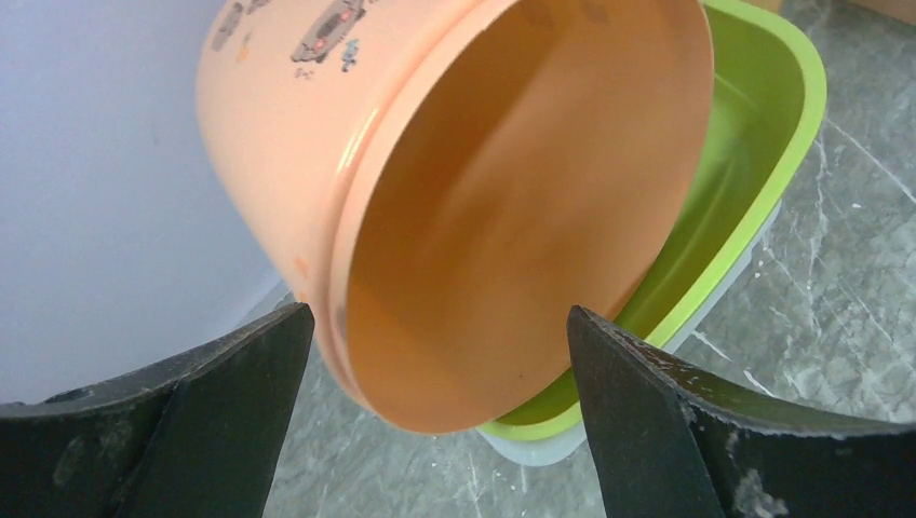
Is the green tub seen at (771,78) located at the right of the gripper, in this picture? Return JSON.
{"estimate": true}

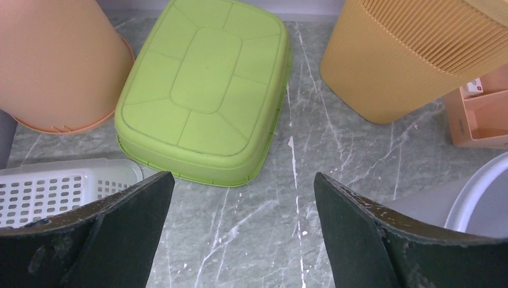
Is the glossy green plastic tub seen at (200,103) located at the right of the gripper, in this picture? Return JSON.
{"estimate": false}

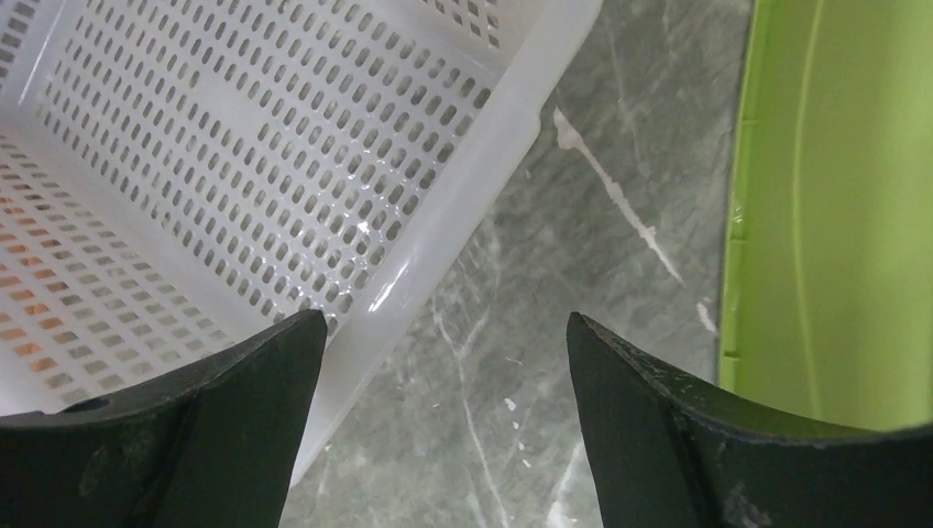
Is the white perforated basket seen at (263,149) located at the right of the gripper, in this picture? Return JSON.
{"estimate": false}

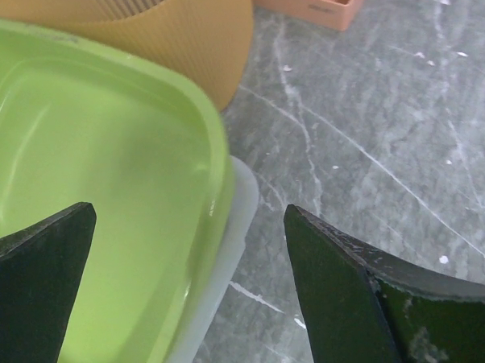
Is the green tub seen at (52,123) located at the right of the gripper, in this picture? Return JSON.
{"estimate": false}

